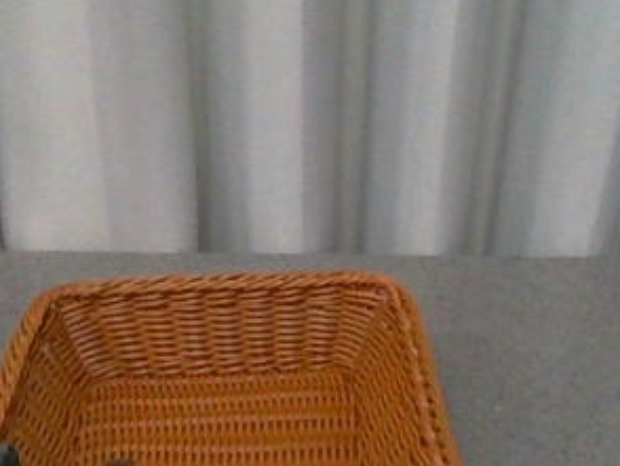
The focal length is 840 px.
depth to the spot at (568, 148): 69.4 centimetres.
depth at the spot at (479, 34): 65.4 centimetres.
the spot at (171, 110) z distance from camera: 66.9 centimetres.
point-to-point distance the spot at (479, 34)–the spot at (568, 148): 12.2 centimetres.
the spot at (34, 418)–the spot at (422, 17) distance: 40.3 centimetres.
depth reading for the spot at (422, 17): 64.6 centimetres.
depth at the spot at (566, 163): 70.0 centimetres.
the spot at (34, 418) distance from viewpoint: 46.0 centimetres.
